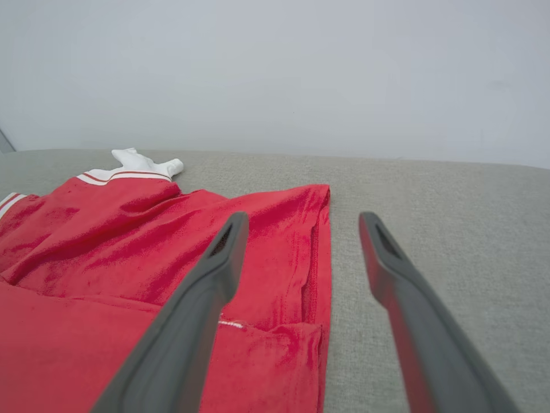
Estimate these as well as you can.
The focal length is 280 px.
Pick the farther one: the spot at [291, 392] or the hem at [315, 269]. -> My answer is the hem at [315, 269].
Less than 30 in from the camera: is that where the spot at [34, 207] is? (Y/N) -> Y
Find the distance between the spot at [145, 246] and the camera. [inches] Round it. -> About 11 in.
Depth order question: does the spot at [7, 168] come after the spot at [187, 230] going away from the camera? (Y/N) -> Y
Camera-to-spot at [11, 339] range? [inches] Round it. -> Its depth is about 9 in.
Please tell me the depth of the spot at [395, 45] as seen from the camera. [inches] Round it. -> I'd estimate 18 in.
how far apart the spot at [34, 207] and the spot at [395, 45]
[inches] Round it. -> About 22 in, straight-line.
